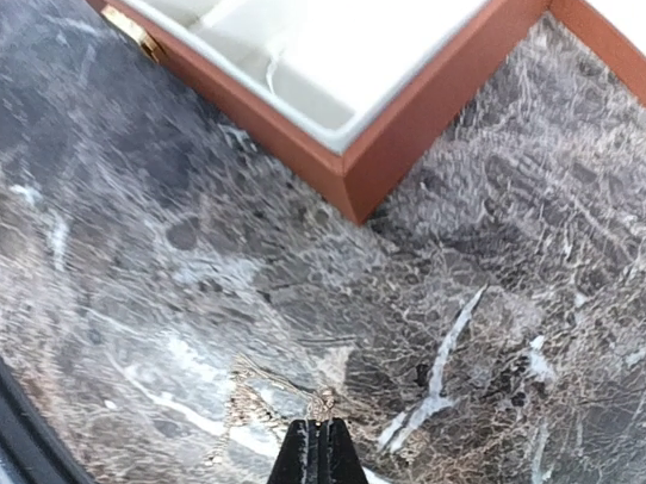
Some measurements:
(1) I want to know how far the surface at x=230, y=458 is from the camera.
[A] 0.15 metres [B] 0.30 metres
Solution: [A]
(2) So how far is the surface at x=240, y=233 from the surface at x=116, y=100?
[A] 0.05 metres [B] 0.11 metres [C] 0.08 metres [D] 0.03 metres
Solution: [B]
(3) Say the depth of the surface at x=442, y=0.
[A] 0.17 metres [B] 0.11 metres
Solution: [A]
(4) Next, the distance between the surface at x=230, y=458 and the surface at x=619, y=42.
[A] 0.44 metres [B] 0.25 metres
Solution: [B]
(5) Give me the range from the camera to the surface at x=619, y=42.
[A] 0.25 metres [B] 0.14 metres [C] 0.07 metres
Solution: [B]
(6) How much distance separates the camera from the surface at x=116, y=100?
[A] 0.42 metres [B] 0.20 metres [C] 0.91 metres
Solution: [B]
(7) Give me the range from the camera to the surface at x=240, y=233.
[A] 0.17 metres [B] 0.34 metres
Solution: [A]
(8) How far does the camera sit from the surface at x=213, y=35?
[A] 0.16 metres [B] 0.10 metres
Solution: [A]
